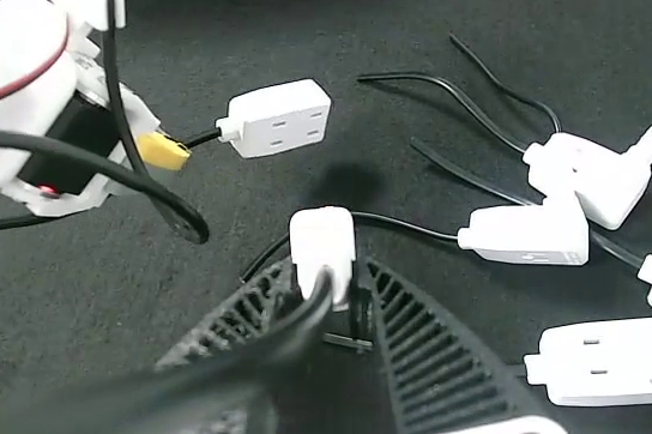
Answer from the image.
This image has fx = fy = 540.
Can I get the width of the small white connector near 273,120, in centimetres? 3.4
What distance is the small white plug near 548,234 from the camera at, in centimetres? 24.4
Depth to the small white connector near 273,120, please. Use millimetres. 276
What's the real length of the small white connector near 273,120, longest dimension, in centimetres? 5.8
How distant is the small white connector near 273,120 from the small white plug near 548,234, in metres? 0.144
